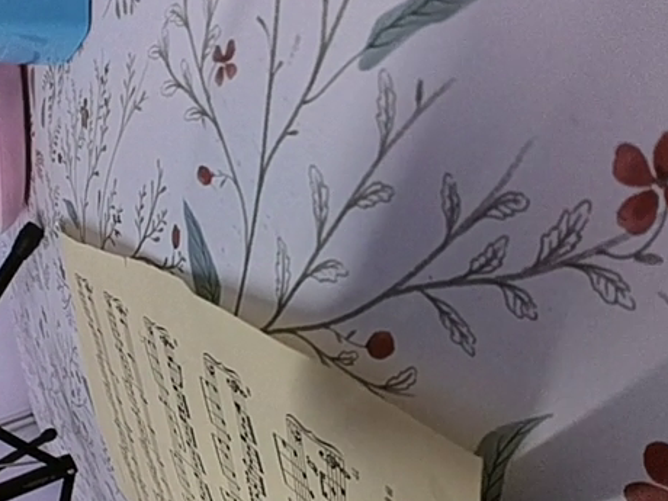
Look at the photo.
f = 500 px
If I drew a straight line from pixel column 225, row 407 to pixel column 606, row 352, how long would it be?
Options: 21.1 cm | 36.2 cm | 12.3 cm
12.3 cm
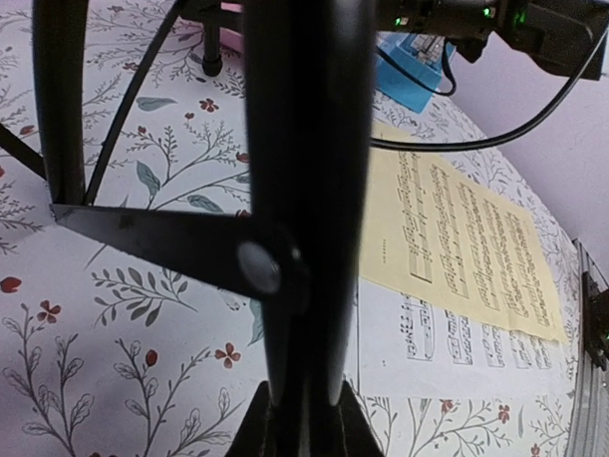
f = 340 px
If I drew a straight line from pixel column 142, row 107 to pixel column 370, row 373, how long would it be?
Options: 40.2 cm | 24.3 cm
24.3 cm
